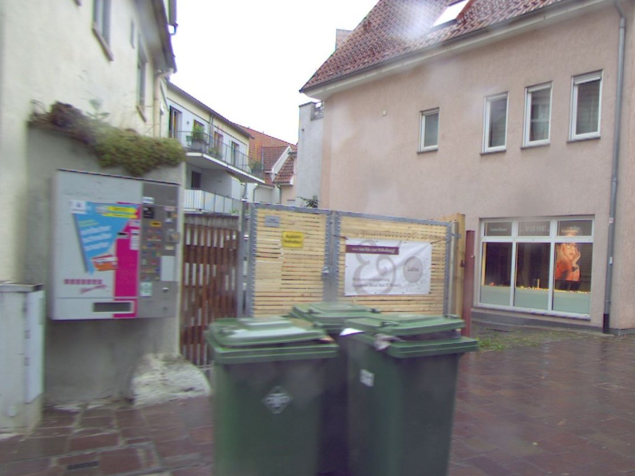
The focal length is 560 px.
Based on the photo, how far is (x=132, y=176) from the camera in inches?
211

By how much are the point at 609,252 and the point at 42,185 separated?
9.48m

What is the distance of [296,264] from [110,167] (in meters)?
2.61

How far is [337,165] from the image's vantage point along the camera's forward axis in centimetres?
1770

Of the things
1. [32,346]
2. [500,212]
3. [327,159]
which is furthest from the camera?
[327,159]

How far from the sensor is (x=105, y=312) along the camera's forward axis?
520 centimetres

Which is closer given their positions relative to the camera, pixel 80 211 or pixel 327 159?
pixel 80 211

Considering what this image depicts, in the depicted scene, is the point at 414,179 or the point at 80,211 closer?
the point at 80,211

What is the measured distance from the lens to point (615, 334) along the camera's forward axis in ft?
32.2

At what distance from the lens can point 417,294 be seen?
8251 mm

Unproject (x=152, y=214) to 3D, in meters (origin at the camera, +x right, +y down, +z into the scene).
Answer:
(-1.48, -0.20, 5.40)

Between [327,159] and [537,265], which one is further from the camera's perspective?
[327,159]

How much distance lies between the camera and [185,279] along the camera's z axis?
6.39 m

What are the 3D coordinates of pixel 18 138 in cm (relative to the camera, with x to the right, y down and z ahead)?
(-245, -78, 512)

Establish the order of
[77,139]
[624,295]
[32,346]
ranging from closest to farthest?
[32,346] < [77,139] < [624,295]

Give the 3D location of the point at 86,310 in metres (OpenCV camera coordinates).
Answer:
(-1.95, 0.61, 5.12)

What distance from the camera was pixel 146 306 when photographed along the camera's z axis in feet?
17.6

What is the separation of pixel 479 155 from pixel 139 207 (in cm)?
960

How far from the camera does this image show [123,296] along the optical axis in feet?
17.3

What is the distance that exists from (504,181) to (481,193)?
2.22 feet

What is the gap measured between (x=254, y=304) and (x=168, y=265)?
5.88 ft

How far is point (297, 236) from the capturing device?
24.0ft

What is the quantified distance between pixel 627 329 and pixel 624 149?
340cm
